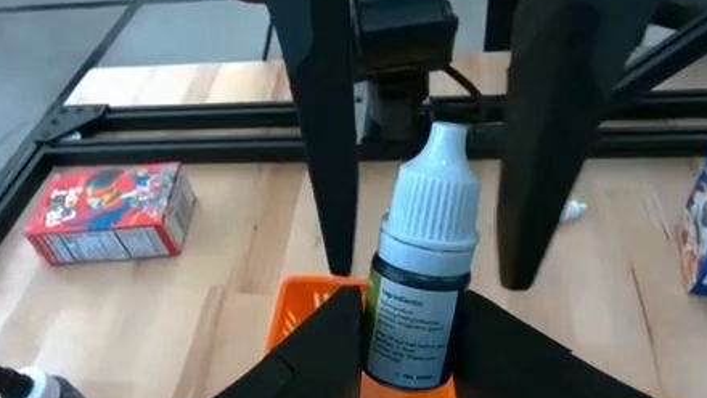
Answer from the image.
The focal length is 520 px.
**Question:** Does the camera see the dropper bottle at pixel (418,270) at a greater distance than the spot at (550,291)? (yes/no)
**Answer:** no

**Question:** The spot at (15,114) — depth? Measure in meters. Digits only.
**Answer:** 2.230

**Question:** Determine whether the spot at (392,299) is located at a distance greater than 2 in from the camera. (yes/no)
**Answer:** yes

